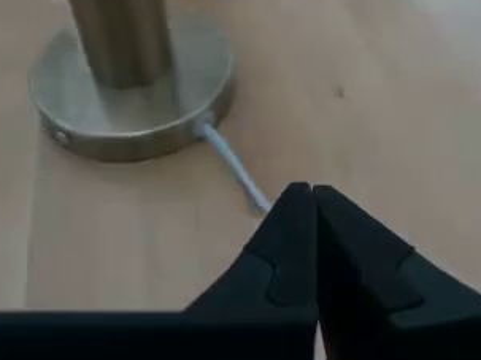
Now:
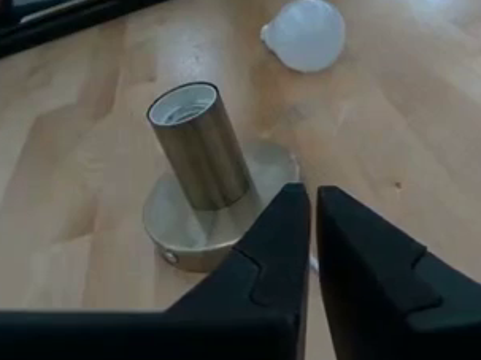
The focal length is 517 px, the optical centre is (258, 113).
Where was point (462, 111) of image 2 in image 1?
[416, 25]
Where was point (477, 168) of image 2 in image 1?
[425, 92]
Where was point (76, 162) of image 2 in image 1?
out of view
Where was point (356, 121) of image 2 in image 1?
[299, 11]
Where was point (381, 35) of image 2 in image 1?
out of view
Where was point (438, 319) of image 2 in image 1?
on the gripper
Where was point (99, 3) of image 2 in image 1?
out of view
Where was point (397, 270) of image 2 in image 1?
on the gripper
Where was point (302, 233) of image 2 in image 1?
on the gripper
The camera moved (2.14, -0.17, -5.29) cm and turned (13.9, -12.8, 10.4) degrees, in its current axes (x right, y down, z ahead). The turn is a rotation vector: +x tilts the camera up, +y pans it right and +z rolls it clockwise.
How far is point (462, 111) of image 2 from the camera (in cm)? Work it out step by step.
Match in image 1: (416, 25)
Lens distortion: small
Without the rotation = (416, 25) rotated by (-13.9, 12.8, -10.4) degrees = (540, 109)
Shift in x = 540 - 462 = 78 px
Pixels from centre = 540 - 258 = 282 px
Depth = (focal length × move right - pixels from centre × move ahead) / shift = (517 × 2.14 - 282 × (-5.29)) / 78 = (1106.38 - (-1491.78)) / 78 = 2598.16 / 78 = 33.3 cm
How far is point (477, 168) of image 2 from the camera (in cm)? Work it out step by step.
Match in image 1: (425, 92)
Lens distortion: small
Without the rotation = (425, 92) rotated by (-13.9, 12.8, -10.4) degrees = (573, 178)
Shift in x = 573 - 477 = 96 px
Pixels from centre = 573 - 258 = 315 px
Depth = (focal length × move right - pixels from centre × move ahead) / shift = (517 × 2.14 - 315 × (-5.29)) / 96 = (1106.38 - (-1666.35)) / 96 = 2772.73 / 96 = 28.9 cm
